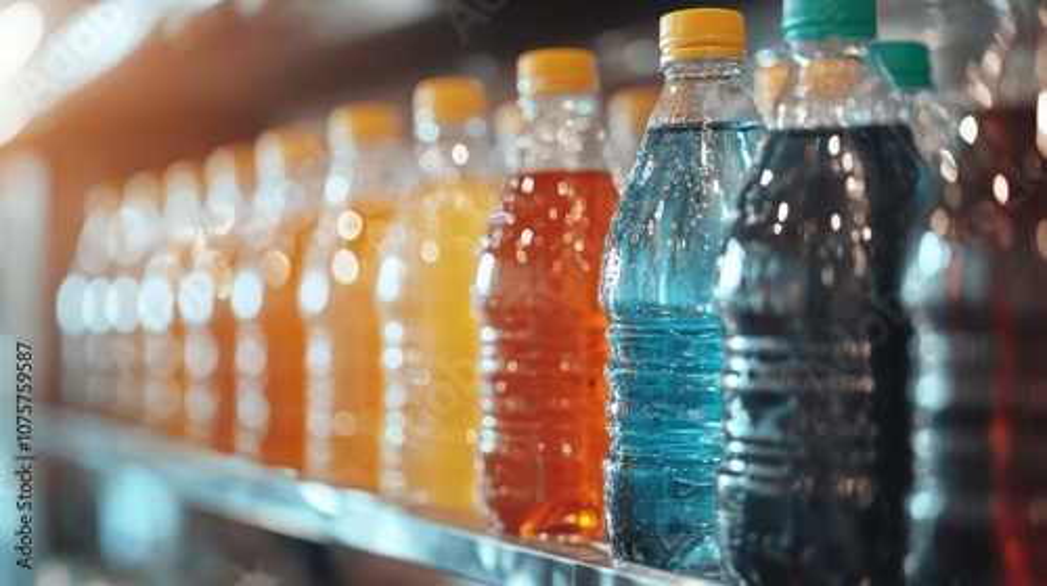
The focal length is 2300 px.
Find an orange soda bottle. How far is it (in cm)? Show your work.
Location: (545, 308)
Edge pixels: (537, 530), (558, 49)
Size in the image = √((558 - 537)² + (530 - 49)²) = 481 px
Physical size ≈ 20.2 cm
Distance from the camera = focal length × physical size / size in the image = 2300 × 20.2 / 481 = 96.6 cm
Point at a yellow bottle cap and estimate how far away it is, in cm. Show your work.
Location: (558, 72)
Edge pixels: (518, 74), (597, 72)
Size in the image = √((597 - 518)² + (74 - 72)²) = 79 px
Physical size ≈ 3.3 cm
Distance from the camera = focal length × physical size / size in the image = 2300 × 3.3 / 79 = 96.1 cm
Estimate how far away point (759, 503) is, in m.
0.79
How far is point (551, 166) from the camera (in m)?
0.99
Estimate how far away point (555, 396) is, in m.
0.97
